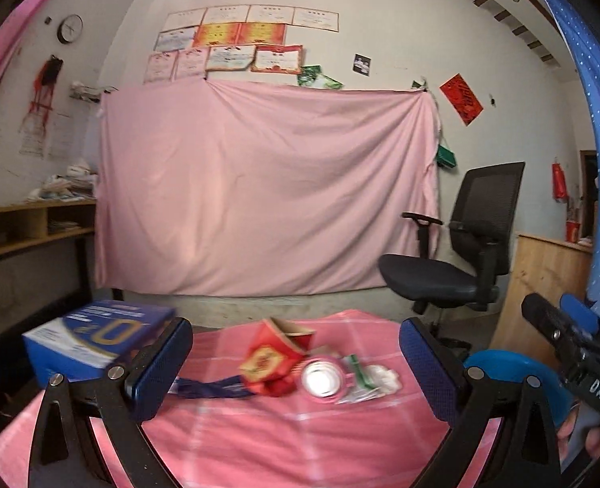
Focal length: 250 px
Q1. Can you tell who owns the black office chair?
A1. No, I can't tell from the photo.

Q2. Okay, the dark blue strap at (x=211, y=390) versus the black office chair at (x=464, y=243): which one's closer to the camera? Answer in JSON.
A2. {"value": "dark blue strap"}

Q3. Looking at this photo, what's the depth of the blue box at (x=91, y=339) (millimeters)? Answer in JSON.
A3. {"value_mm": 166}

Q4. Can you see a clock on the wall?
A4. Yes, at the upper left.

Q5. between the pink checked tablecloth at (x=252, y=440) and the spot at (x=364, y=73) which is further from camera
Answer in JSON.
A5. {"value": "spot at (x=364, y=73)"}

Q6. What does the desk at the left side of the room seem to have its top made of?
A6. Its top seems to be made of wood.

